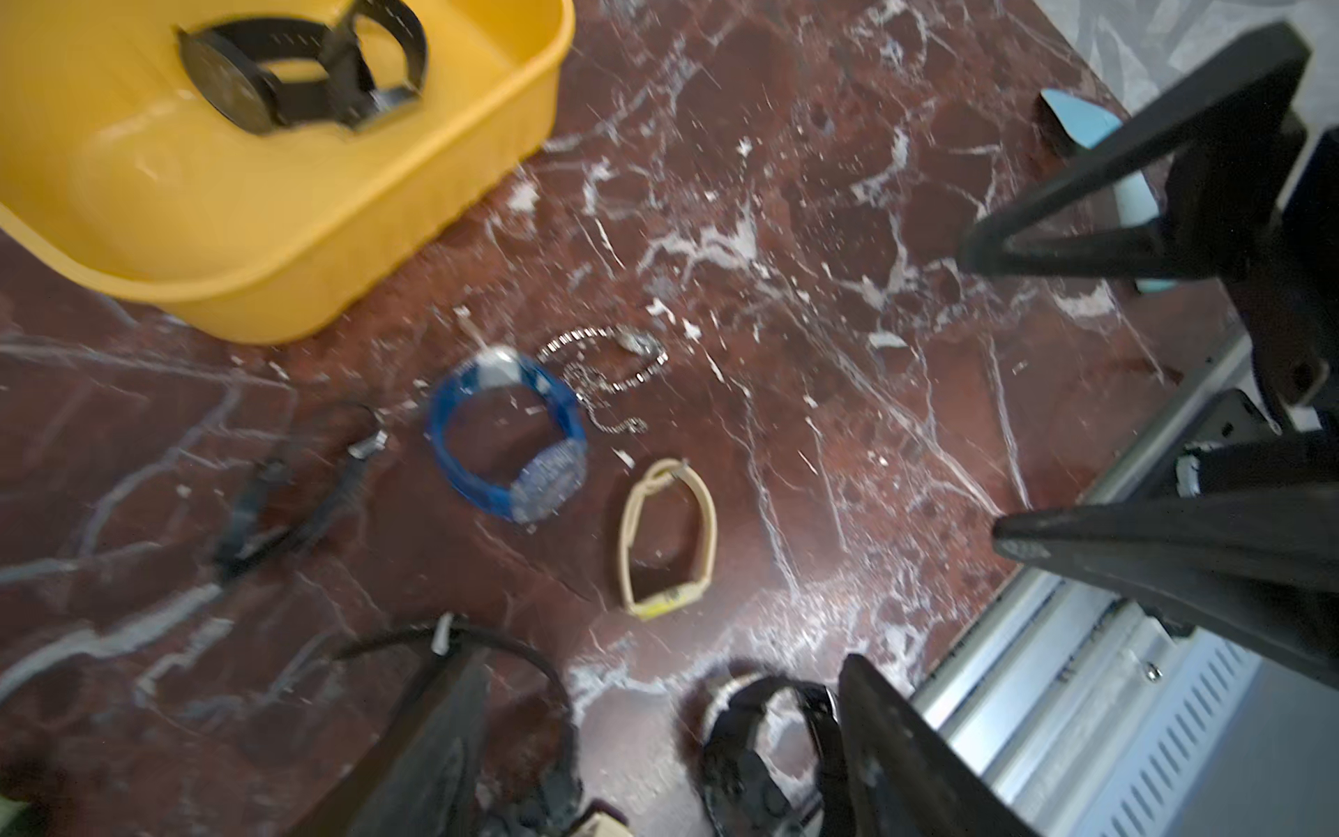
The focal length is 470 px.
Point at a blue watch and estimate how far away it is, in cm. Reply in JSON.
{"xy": [523, 501], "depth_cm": 19.9}
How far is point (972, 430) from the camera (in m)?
0.304
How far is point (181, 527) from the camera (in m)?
0.198
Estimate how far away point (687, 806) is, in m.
0.211
